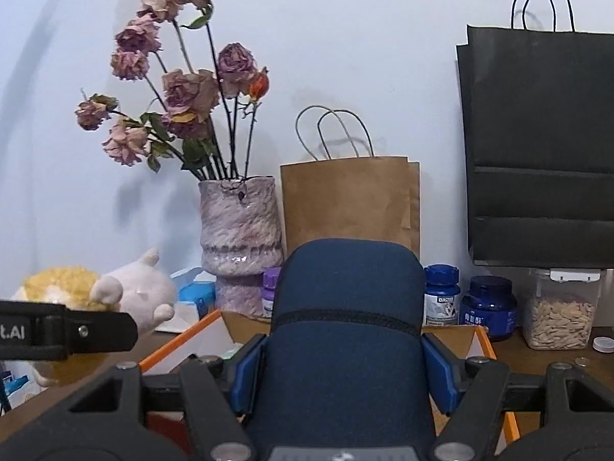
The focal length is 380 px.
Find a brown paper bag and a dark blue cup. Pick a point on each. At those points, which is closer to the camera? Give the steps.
Brown paper bag: pixel (351, 200), depth: about 53.7 cm
Dark blue cup: pixel (349, 343), depth: about 11.9 cm
Comparison: 11.9 < 53.7
Closer: dark blue cup
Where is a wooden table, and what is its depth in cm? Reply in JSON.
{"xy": [606, 370], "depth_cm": 39.4}
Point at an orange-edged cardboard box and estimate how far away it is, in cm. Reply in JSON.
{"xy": [485, 346], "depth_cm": 35.4}
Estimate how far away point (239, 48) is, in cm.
42.6
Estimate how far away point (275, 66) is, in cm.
59.7
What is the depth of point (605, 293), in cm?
52.4
